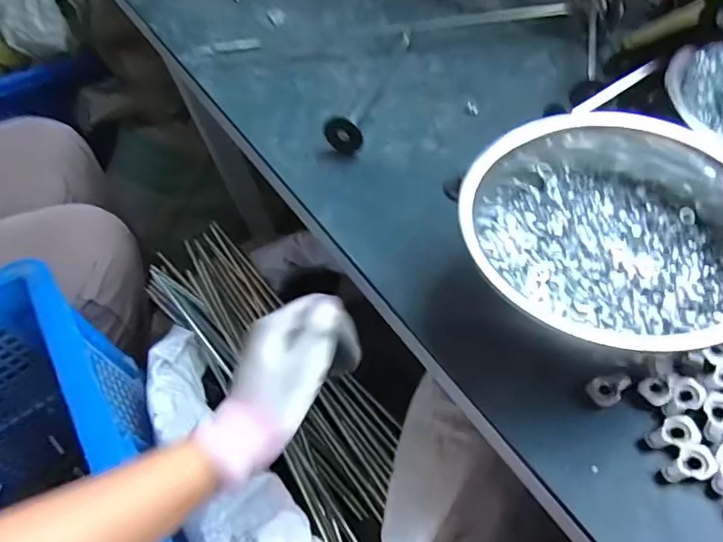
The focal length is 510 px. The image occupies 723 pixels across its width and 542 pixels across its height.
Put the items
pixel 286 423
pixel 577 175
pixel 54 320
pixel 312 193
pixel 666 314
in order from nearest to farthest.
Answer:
pixel 666 314 < pixel 286 423 < pixel 577 175 < pixel 312 193 < pixel 54 320

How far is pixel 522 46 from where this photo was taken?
529 millimetres

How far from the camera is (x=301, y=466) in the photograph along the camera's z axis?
50.3cm

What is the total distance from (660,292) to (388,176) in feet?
0.748

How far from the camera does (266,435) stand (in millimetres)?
322

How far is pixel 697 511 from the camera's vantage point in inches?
10.12

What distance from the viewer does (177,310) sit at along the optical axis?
63.3 centimetres

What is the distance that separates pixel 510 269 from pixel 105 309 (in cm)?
52.5

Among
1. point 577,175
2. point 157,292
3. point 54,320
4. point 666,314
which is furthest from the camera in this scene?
point 157,292

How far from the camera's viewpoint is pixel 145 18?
26.65 inches

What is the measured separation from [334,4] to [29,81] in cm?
59.8

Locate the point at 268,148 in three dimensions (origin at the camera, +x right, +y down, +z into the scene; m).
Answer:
(-0.083, -0.111, 0.469)

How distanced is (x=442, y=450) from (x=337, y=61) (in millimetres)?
405

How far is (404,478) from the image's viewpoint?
1.280 ft

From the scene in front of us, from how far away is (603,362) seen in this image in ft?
0.975

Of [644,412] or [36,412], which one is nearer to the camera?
[644,412]

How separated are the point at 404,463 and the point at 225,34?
0.499 meters

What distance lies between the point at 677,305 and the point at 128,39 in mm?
906

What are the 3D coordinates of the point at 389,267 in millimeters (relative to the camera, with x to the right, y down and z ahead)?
(21, -2, 373)

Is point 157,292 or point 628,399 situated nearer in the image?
point 628,399

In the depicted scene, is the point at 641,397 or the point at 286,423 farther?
the point at 286,423

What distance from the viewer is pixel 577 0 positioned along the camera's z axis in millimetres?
534

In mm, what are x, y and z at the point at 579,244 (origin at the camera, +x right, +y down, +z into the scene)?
(144, -17, 325)
